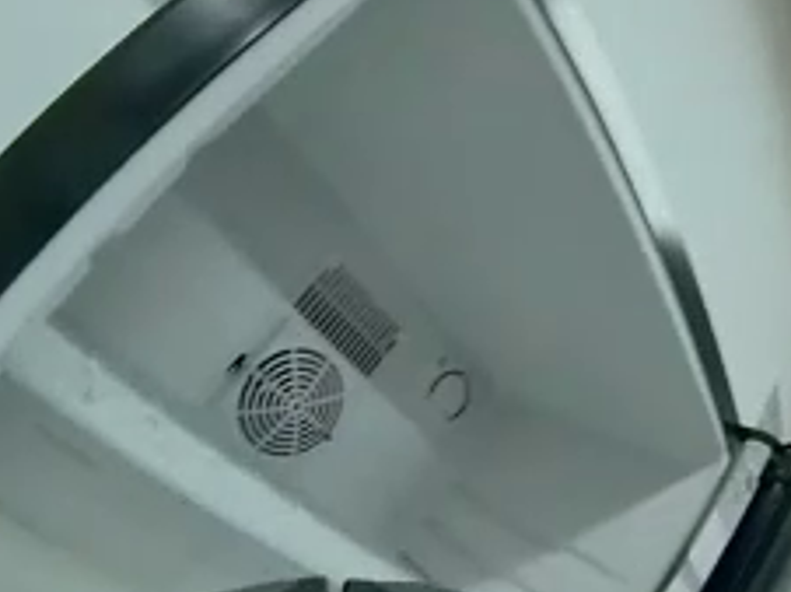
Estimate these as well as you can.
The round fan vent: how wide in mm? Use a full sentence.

To grasp the round fan vent, the gripper must open about 76 mm.

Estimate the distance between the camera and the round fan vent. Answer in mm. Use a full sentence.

The distance between the lens and the round fan vent is 359 mm.

